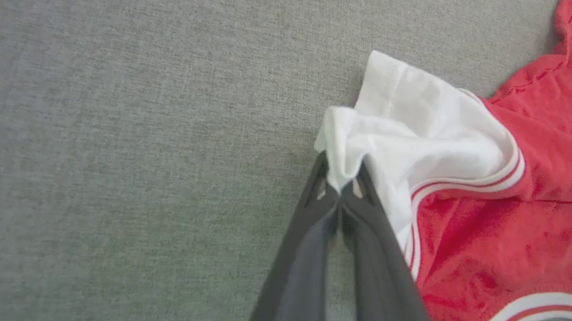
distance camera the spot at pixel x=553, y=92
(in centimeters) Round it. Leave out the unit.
21
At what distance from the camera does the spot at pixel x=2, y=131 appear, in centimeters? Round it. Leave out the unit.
13
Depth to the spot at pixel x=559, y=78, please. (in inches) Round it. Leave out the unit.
9
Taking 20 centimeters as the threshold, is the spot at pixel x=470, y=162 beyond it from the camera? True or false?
false
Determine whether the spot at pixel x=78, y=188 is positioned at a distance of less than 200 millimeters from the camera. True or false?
true
